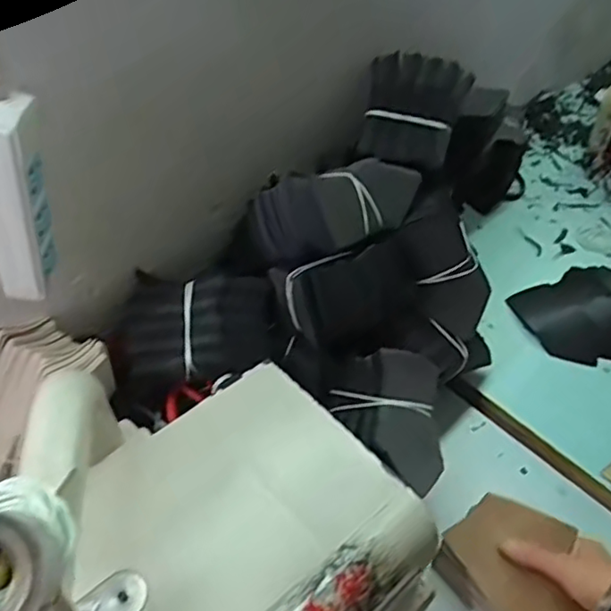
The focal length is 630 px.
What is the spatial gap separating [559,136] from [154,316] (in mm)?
924

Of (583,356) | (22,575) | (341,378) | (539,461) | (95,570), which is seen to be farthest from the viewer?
(583,356)

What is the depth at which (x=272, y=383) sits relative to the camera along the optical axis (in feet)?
1.896

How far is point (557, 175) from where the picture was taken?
109.2 cm

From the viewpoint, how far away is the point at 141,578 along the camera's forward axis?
0.451 m

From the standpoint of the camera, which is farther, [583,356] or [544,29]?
[544,29]

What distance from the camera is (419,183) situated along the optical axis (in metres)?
0.676

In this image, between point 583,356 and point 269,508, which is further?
point 583,356

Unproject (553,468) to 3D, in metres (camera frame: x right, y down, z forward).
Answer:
(0.279, 0.183, 0.706)

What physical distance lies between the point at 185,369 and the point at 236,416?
11.3 cm

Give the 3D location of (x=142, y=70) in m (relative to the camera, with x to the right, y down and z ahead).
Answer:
(-0.232, -0.336, 0.895)

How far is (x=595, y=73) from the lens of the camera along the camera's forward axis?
1.413m

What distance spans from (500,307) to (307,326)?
33.2 centimetres

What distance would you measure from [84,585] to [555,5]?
1104 millimetres

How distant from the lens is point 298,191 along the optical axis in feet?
2.031

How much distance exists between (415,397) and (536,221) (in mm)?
524

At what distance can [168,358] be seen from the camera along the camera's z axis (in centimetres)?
63.5

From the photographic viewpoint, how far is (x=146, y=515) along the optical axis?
0.485 meters

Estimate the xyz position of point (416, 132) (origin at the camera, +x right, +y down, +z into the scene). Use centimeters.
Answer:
(12.9, -20.1, 72.9)

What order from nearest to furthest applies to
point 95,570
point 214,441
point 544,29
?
point 95,570
point 214,441
point 544,29

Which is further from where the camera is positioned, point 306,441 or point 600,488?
point 600,488

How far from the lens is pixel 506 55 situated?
1223 mm

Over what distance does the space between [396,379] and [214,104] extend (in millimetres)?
471
